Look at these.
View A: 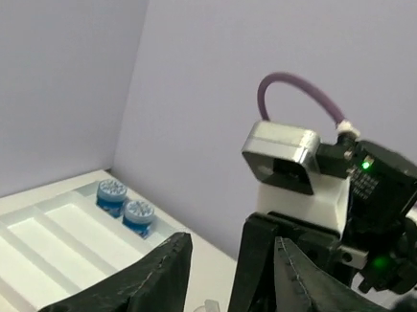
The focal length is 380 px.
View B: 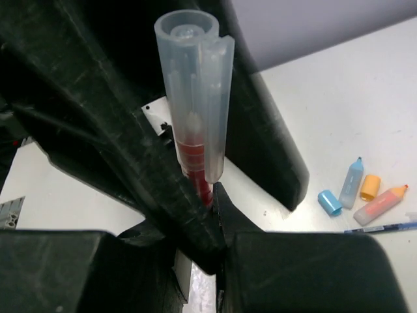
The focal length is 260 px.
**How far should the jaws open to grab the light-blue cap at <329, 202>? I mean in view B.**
2.7 centimetres

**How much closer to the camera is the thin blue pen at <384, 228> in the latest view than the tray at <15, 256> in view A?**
29.3 centimetres

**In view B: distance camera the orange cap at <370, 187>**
42.8 centimetres

